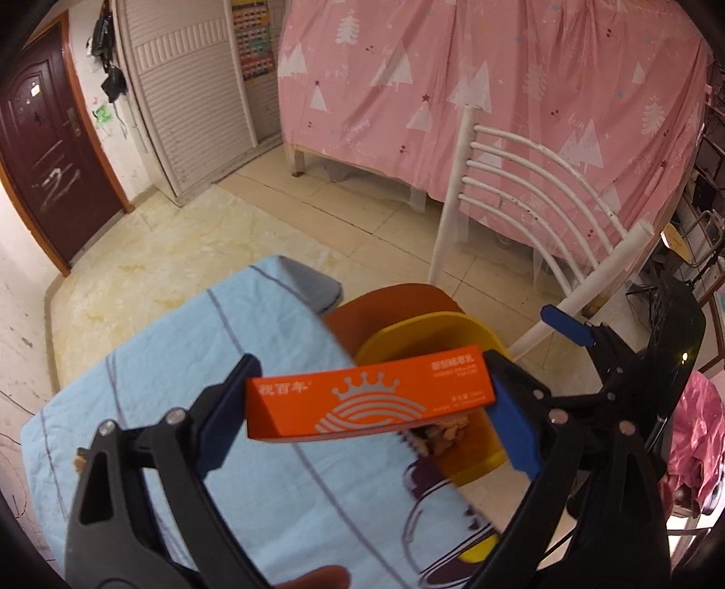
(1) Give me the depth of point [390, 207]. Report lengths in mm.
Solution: 1523 mm
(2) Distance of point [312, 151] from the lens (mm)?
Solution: 1470 mm
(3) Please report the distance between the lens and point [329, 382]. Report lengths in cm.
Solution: 9.3 cm
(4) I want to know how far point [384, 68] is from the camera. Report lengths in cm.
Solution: 95.1 cm
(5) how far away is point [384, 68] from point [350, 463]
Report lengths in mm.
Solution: 1335 mm
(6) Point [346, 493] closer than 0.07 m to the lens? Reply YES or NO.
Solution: NO
